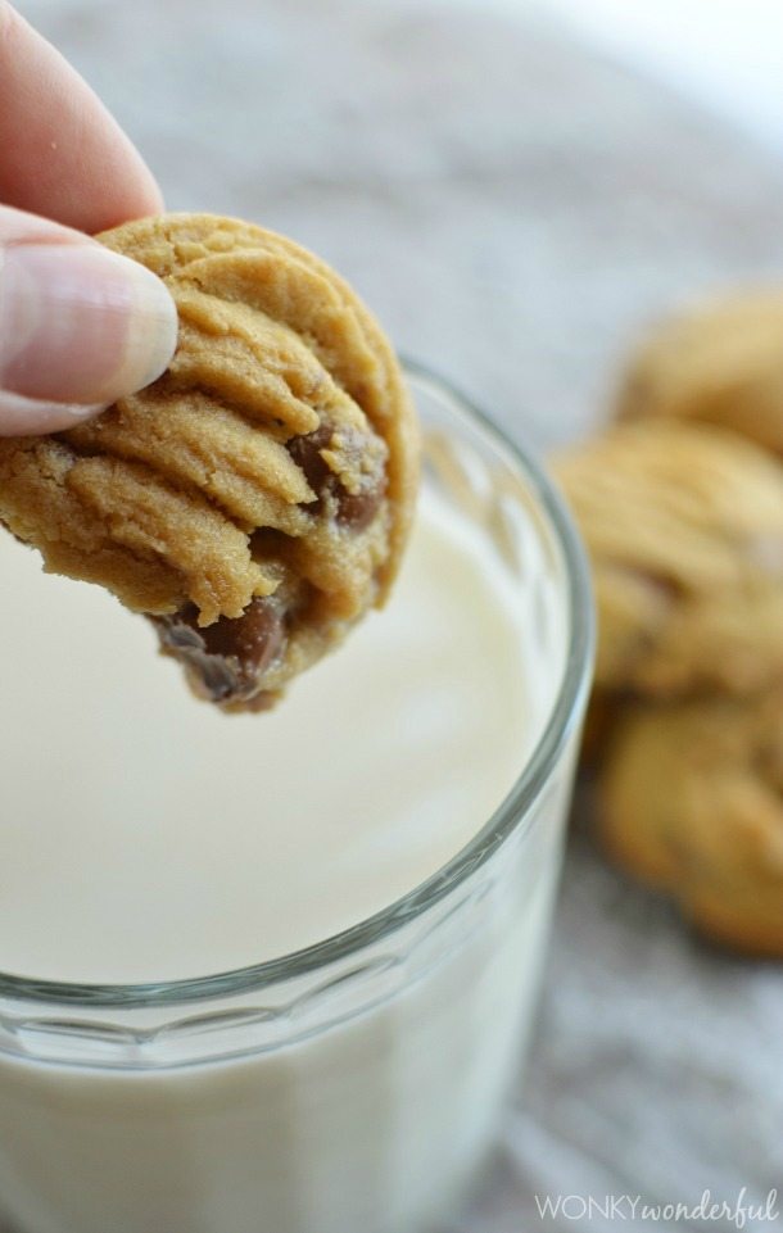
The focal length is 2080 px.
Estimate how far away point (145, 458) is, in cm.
18.7
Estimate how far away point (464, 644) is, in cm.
25.0
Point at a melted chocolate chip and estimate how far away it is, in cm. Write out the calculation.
Location: (227, 647)
Endpoints: (167, 648), (284, 642)
Size in pixels = sqrt((284 - 167)**2 + (648 - 642)**2) = 117 px
Real size ~ 1.1 cm
Depth = focal length * real size / size in pixels = 2080 * 1.1 / 117 = 19.6 cm
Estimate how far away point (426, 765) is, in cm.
23.4
